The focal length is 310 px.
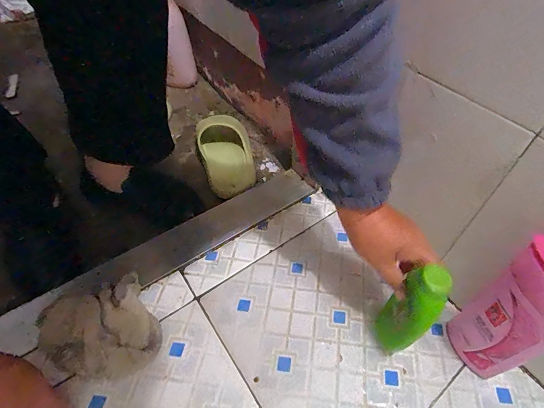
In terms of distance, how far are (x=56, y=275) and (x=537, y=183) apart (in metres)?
0.640

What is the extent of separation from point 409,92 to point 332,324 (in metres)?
0.325

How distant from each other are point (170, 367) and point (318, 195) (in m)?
0.363

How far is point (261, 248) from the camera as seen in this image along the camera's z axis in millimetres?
524

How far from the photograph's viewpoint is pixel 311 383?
0.392 metres

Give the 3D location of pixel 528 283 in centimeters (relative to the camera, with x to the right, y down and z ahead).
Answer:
(23.9, 7.4, 26.4)

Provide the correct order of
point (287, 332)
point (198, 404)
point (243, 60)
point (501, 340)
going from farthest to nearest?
point (243, 60) > point (287, 332) > point (198, 404) > point (501, 340)

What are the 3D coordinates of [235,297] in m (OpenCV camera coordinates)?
(-0.052, 0.140, 0.469)

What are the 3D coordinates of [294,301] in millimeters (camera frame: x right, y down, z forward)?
(36, 146, 463)

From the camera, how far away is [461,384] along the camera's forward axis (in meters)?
0.377

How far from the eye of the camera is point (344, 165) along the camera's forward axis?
0.295 m

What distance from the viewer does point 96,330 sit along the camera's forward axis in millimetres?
400

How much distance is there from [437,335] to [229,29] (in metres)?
0.701

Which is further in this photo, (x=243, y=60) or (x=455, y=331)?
(x=243, y=60)

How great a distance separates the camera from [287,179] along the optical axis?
2.178 ft

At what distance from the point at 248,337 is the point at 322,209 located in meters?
0.256

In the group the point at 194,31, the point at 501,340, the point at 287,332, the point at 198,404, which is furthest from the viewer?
the point at 194,31

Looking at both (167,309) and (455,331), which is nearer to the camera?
(455,331)

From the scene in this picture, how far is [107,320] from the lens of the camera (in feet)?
1.336

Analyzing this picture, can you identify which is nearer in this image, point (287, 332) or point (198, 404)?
point (198, 404)

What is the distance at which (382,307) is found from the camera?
0.445m

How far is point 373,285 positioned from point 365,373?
0.413ft

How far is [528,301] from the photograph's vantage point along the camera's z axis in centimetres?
26.9
